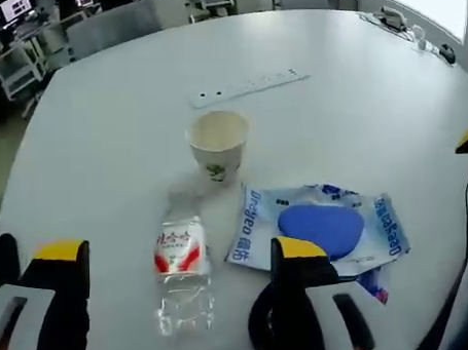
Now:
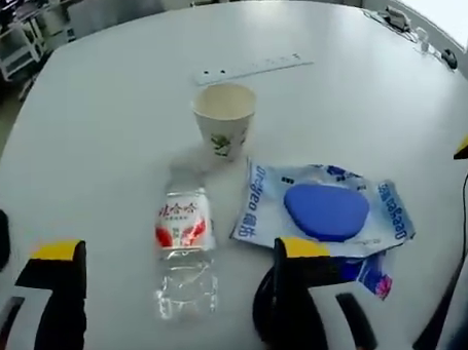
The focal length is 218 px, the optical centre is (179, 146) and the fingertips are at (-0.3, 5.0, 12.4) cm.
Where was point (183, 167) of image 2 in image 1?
[180, 193]
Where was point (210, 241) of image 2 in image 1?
[205, 266]
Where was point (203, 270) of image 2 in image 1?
[198, 292]
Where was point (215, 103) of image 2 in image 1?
[209, 131]
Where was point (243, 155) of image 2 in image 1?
[238, 180]
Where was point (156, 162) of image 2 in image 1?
[156, 187]
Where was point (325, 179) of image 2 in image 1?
[320, 198]
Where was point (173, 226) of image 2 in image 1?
[169, 253]
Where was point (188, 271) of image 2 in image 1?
[184, 293]
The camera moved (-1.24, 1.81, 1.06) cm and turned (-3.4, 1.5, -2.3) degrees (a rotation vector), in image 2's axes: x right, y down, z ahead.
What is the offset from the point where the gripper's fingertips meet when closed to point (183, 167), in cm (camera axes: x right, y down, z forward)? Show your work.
Match in image 1: (180, 193)
Lens distortion: small
With the camera's turn undone = (180, 193) rotated by (3.4, -1.5, 2.3) degrees = (173, 180)
Shift in y = 180 - 167 = 13 px
Pixels from centre = 180 - 146 = 34 px
Depth = (focal length × move down - pixels from centre × move ahead) / shift = (218 × 1.81 - 34 × 1.06) / 13 = (394.58 - 36.04) / 13 = 358.54 / 13 = 27.6 cm
Right of the camera = (x - centre x) × depth / focal length = (183 - 179) × 27.6 / 218 = 0.5 cm
Down from the camera = (y - centre y) × depth / focal length = (167 - 146) × 27.6 / 218 = 2.7 cm
From the fingertips = (right, down, depth) - fingertips = (0.5, 2.7, 27.6) - (-0.3, 5.0, 12.4) = (0.8, -2.3, 15.2) cm
If I closed now, would that point be between the fingertips? no
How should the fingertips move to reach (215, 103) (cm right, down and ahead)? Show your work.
Match in image 1: (209, 131)
Lens distortion: too large to triangulate
Estimated depth ≈ 26.0 cm
Right of the camera ≈ 4.4 cm
Down from the camera ≈ -5.3 cm
From the fingertips = (right, down, depth) - fingertips = (4.4, -5.3, 26.0) - (-0.3, 5.0, 12.4) = (4.7, -10.3, 13.6) cm
If I closed now, would that point be between the fingertips? no
